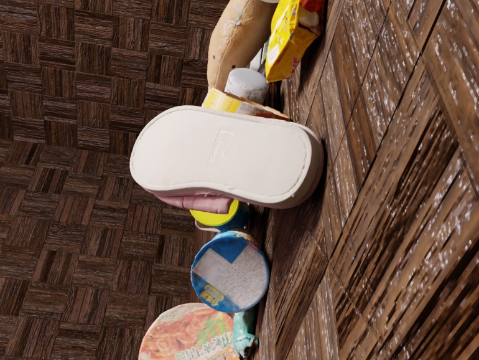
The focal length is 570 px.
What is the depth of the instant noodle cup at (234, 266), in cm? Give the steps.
Edge pixels: (230, 229), (230, 313)
Real size ≈ 11.1 cm
Size in pixels = 313 - 229 = 84 px
Depth = focal length × real size / size in pixels = 570 × 11.1 / 84 = 75.3 cm
